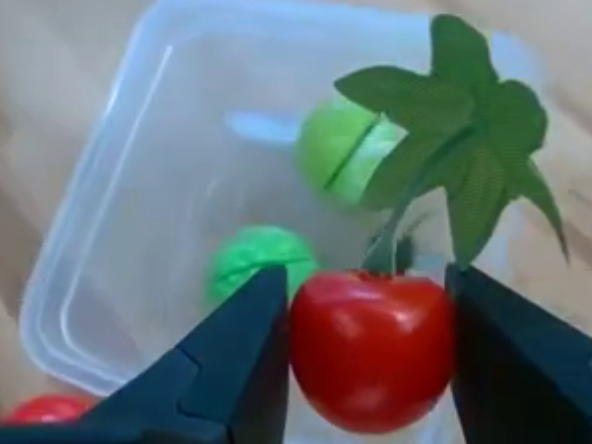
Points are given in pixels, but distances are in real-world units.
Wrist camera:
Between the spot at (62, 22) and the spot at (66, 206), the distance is 0.166 metres.
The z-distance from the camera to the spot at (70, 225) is 0.265 metres.
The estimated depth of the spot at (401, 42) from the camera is 0.323 metres.
